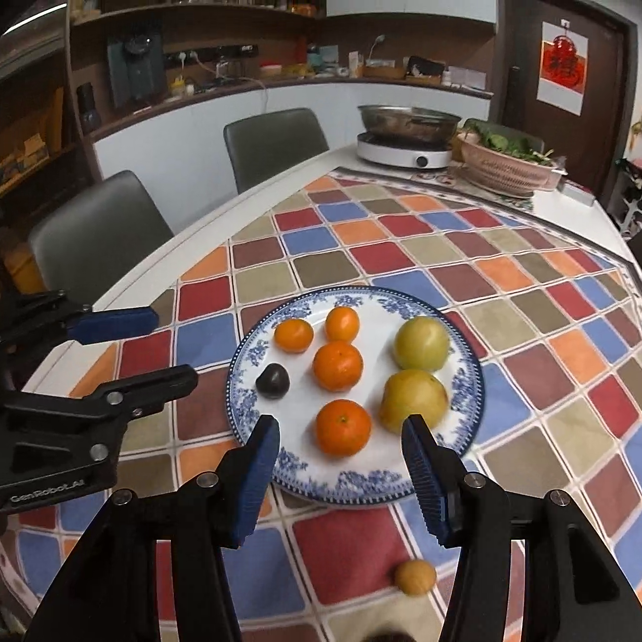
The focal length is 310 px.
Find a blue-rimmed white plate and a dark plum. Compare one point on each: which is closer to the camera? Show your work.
Blue-rimmed white plate: pixel (246, 361), depth ≈ 26.1 cm
Dark plum: pixel (273, 379), depth ≈ 23.5 cm
Comparison: 23.5 < 26.1
Closer: dark plum
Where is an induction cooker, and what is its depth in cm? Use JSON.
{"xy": [405, 139], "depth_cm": 58.3}
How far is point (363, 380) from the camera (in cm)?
25.7
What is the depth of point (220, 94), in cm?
79.3
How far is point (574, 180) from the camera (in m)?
1.459
